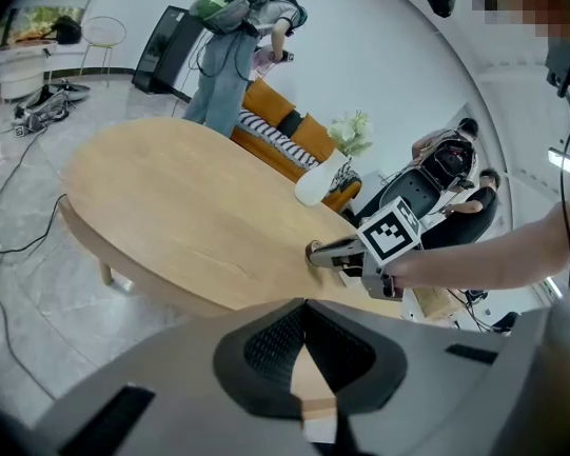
- Range to pixel <357, 166> (meters)?
- 1.81 m
- What distance separates pixel <290, 88> from the camera (meters)?
- 1.40 m
- Which one's nearer, pixel <262, 97> or pixel <298, 193>?
- Pixel <298, 193>
- State how much farther from the camera pixel <435, 322> is than pixel <349, 175>. In meters, please.
- 0.35 m
- From this vantage point, how far off is pixel <296, 171> (meters)?
- 1.33 m
- How far is pixel <357, 166> located from pixel <298, 193> (meters)?
- 1.70 m
